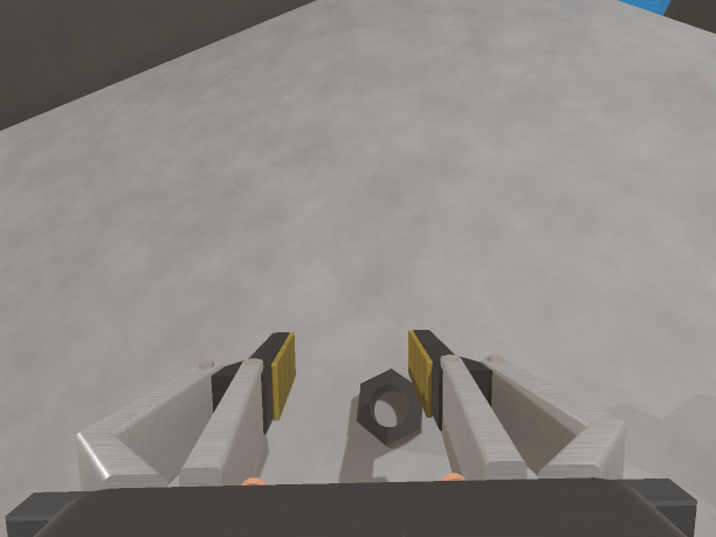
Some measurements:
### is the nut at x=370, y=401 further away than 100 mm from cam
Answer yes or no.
Yes

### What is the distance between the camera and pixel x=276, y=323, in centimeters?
27.0 cm or so.

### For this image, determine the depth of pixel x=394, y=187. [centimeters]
Looks like 32.6 cm.

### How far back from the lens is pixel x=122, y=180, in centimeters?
43.1 cm.

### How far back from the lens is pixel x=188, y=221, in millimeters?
About 360 mm.

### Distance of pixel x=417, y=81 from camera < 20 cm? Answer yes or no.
No

